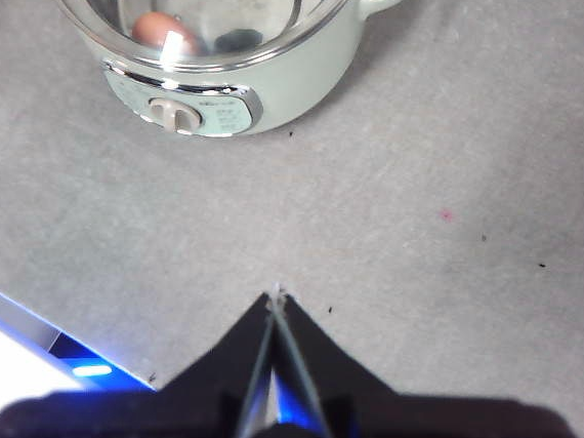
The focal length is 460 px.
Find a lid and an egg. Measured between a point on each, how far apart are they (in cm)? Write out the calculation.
Lid: pixel (176, 20), depth: about 38.6 cm
Egg: pixel (154, 28), depth: about 37.2 cm
Difference in the image plane: about 1.9 cm
Depth difference = 38.6 - 37.2 = 1.4 cm
Total distance = sqrt(difference in the image plane^2 + depth difference^2) = sqrt(1.9^2 + 1.4^2) = 2.4 cm
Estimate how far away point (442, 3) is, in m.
0.448
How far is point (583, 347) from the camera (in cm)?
38.5
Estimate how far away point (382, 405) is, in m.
0.057
